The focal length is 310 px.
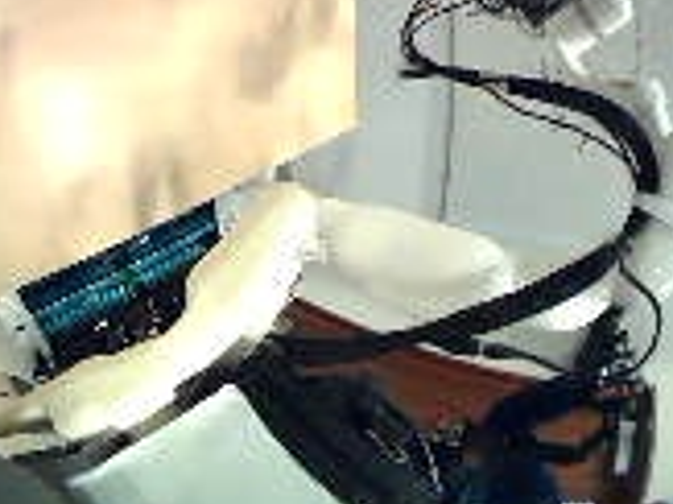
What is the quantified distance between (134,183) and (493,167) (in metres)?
1.147

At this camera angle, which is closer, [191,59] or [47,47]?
[47,47]

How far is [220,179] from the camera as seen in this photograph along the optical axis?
436mm

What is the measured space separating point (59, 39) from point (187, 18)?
162mm

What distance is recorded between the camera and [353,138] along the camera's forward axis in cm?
129.5

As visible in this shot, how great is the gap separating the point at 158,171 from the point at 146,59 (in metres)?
0.137

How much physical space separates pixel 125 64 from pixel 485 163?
116.6 centimetres

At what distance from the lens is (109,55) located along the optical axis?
22.7 centimetres

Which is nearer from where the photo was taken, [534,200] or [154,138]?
[154,138]

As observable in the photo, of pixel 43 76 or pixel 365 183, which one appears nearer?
pixel 43 76

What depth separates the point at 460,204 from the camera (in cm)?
124.6

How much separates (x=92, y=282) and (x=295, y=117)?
0.426 meters

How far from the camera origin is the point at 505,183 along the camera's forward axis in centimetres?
110.6

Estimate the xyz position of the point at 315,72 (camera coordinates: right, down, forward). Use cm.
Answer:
(-3.7, -33.8, 53.3)

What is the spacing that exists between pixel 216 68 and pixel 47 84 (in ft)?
0.721

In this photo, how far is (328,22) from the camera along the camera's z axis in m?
0.507

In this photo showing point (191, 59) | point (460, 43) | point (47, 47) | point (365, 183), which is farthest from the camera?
point (365, 183)

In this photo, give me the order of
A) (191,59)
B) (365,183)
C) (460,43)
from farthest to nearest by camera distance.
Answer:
1. (365,183)
2. (460,43)
3. (191,59)

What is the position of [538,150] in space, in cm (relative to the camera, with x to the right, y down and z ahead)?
(72.5, -28.7, 97.6)

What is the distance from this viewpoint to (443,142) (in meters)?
1.128

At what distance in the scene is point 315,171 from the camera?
59.04 inches

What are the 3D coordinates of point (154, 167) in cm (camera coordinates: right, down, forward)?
(-21.9, -8.5, 33.6)

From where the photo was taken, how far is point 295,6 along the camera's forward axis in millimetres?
415
